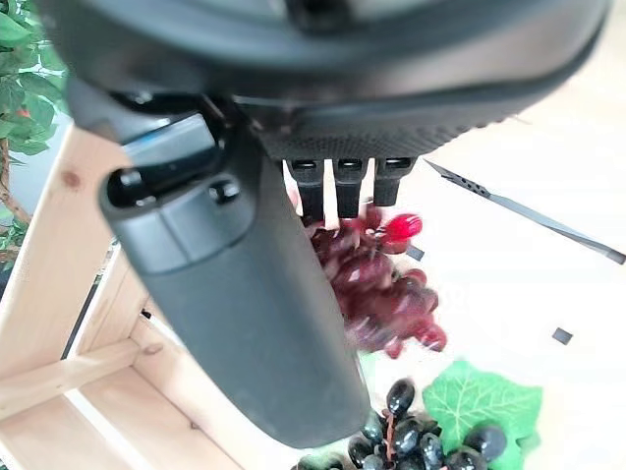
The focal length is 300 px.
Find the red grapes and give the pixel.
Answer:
(376,284)

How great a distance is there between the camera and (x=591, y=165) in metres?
0.180

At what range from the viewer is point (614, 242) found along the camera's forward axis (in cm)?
17.6

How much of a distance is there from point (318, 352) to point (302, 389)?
1.0 cm

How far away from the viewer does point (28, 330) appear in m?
0.202

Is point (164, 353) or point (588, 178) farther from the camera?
point (164, 353)

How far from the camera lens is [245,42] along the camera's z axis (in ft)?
0.128

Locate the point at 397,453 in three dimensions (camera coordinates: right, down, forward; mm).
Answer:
(60, 157, 206)

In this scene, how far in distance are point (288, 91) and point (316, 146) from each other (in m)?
0.024

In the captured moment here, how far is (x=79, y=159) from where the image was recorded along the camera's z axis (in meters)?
0.171

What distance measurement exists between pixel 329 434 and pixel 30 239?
0.675ft

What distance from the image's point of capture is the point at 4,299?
185mm

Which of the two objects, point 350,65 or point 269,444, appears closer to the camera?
point 350,65

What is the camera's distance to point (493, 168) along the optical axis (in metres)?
0.203

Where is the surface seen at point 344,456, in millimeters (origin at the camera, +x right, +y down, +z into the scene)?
(25, 176, 229)

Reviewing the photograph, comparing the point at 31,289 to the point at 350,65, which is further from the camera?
the point at 31,289

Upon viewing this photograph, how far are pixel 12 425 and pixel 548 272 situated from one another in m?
0.388

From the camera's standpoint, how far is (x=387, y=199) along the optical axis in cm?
14.1
